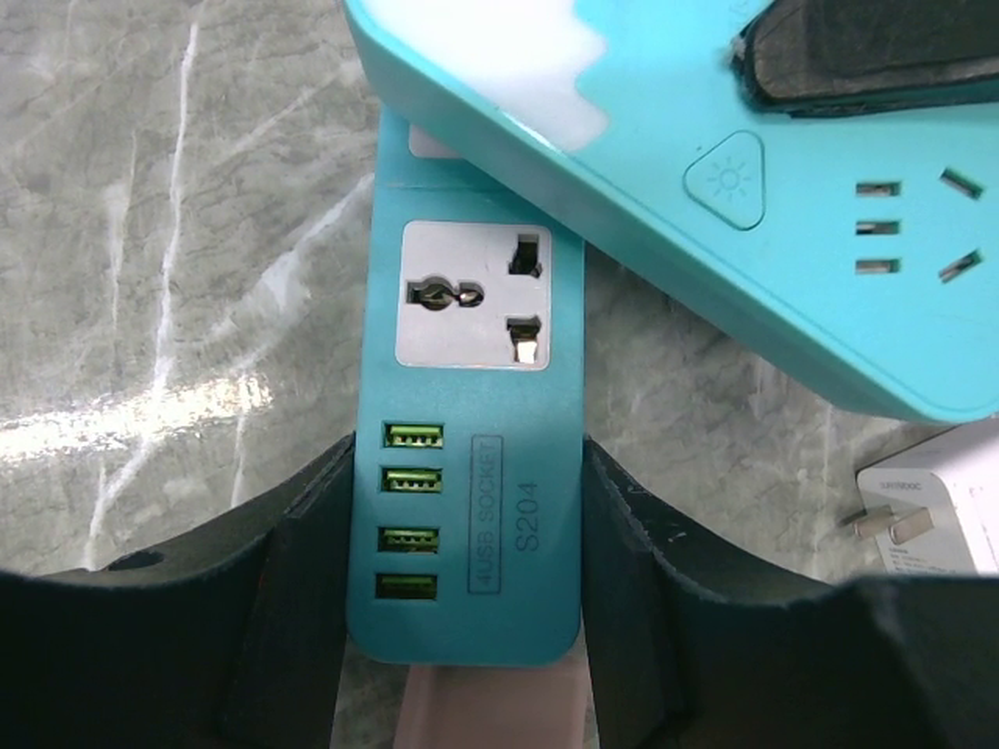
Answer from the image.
Approaching the blue power strip at [834, 242] to sweep it apart from the teal power strip at [465, 531]: come at it from the right or left, in camera terms?
left

If we cropped this photo down to only its left half, would the blue power strip at [834, 242] still be in it?
no

